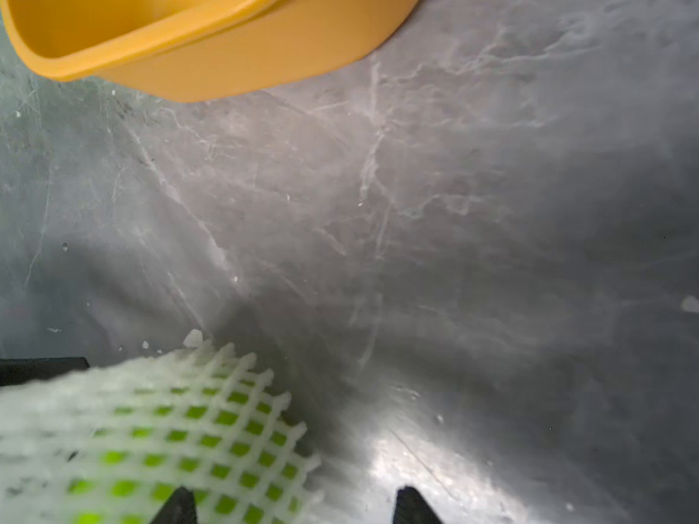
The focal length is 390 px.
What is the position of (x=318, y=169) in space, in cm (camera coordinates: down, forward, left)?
(-3.4, 15.6, 1.3)

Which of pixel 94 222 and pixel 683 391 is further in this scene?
pixel 94 222

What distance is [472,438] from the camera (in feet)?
0.438

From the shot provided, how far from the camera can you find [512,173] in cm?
13.2

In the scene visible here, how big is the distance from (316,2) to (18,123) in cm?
26.5

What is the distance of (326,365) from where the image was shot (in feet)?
0.503

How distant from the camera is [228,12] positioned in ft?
0.313

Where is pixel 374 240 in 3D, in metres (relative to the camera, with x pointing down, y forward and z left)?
(-0.007, 0.147, -0.008)

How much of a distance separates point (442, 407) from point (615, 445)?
4.5 centimetres

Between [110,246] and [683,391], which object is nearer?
[683,391]

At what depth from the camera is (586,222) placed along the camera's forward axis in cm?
12.5

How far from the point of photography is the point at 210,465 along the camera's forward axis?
0.395ft

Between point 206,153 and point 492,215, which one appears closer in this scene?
point 492,215

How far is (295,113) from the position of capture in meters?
0.161

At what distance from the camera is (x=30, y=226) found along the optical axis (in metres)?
0.240

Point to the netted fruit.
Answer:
(128, 472)

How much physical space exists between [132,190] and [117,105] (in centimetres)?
4.7

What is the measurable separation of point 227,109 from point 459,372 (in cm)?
13.9
